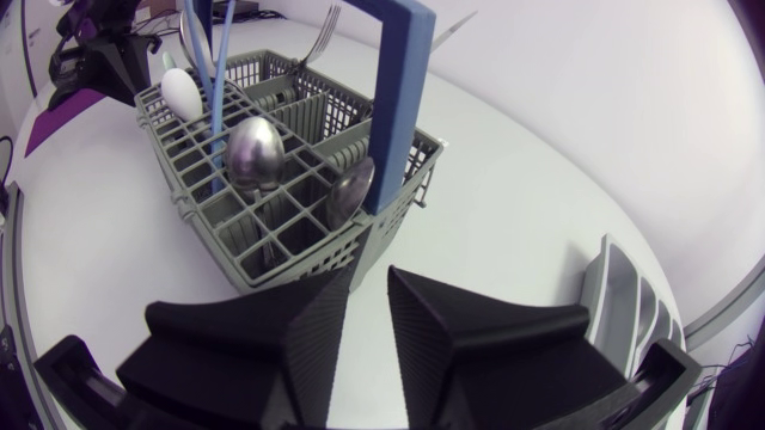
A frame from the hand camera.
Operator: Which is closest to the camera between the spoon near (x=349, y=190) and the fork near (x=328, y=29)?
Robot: spoon
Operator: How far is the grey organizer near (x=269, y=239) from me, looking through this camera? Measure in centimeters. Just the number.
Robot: 10.3
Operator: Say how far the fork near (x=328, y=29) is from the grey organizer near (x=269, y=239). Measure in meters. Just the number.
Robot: 0.184
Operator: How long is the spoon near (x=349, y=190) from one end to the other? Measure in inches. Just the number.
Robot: 1.3
